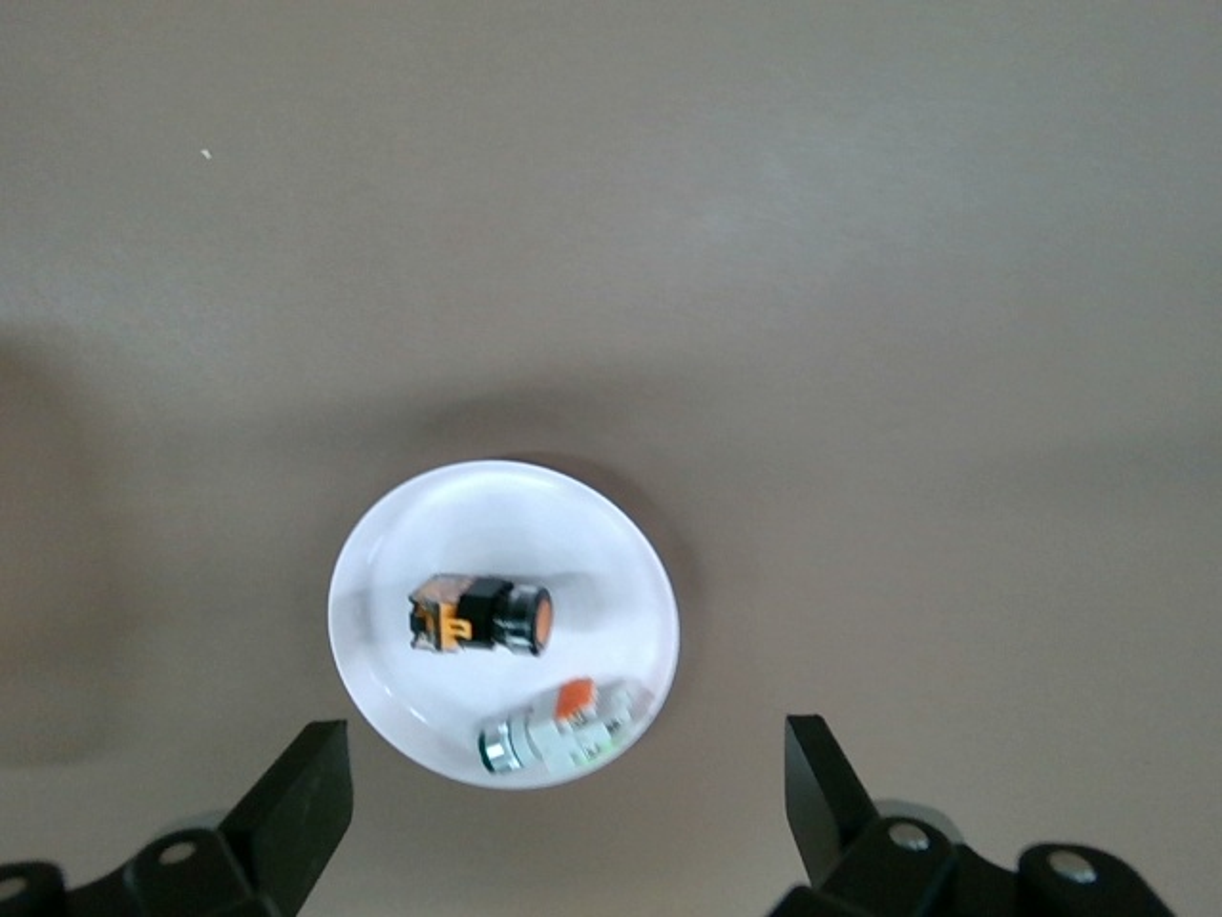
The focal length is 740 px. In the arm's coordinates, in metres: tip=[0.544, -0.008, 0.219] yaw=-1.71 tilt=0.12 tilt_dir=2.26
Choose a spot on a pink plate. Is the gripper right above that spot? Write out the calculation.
Pink plate: pixel (382, 575)
Going straight down, the gripper lands at: (624, 489)
Error right in the picture ≈ -0.131 m
Error up in the picture ≈ -0.048 m
Picture right, in the arm's axes = (cos(yaw), sin(yaw)) = (cos(-1.71), sin(-1.71)) = (-0.139, -0.990)
Picture up, in the arm's axes = (-sin(yaw), cos(yaw)) = (0.990, -0.139)
Move = error right × picture right + error up × picture up = -0.131 × (-0.139, -0.990) + (-0.048) × (0.990, -0.139) = (-0.029, 0.136) m
Target = tip + move = (0.544, -0.008) + (-0.029, 0.136) = (0.515, 0.128) m
Length of the move = √((-0.029)² + 0.136²) = 0.139 m
Lined up (within 0.02 m)? 0.139 ≥ 0.02, so no
